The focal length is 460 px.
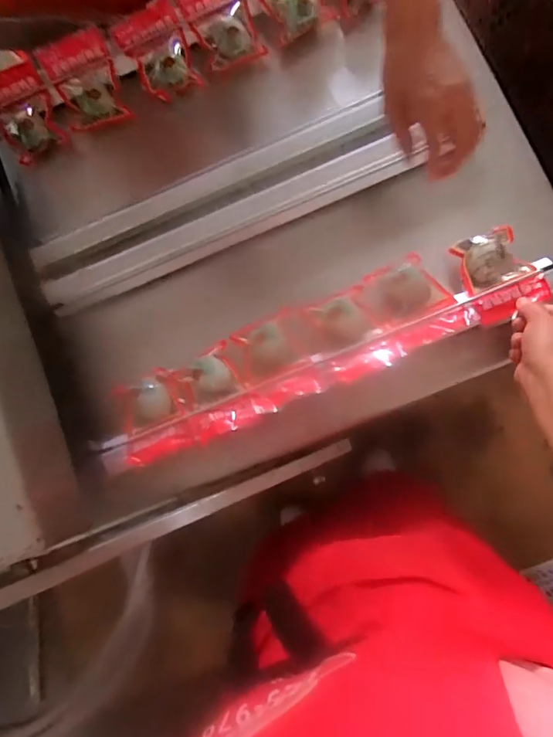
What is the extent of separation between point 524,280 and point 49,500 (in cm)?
59.3

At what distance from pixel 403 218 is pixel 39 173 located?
1.733 feet

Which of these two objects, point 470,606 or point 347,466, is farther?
point 347,466

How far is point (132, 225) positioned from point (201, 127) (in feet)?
0.72

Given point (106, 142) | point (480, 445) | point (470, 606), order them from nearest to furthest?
1. point (470, 606)
2. point (106, 142)
3. point (480, 445)

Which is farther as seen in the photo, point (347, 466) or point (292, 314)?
point (347, 466)

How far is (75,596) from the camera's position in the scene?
1.46m

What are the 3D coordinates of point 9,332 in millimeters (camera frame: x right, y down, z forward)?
(-285, -38, 491)

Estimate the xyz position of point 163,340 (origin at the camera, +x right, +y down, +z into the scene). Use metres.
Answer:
(-0.179, -0.045, 0.728)

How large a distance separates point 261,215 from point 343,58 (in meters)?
0.26

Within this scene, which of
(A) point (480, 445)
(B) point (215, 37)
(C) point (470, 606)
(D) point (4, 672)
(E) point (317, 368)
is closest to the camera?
(C) point (470, 606)

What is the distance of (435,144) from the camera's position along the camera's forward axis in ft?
1.51

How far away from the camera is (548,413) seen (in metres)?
0.43

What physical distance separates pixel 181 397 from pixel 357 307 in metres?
0.25

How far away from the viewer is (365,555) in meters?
0.48

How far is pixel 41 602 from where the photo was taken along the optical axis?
1396 millimetres

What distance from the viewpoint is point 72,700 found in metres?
0.67

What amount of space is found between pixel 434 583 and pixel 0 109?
2.626ft

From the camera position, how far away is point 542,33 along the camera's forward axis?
26.18 inches

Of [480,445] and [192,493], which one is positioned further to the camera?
[480,445]

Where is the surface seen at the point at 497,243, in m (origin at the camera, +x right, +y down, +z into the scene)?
(0.270, -0.152, 0.561)

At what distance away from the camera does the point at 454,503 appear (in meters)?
1.20

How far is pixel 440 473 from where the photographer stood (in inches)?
47.58
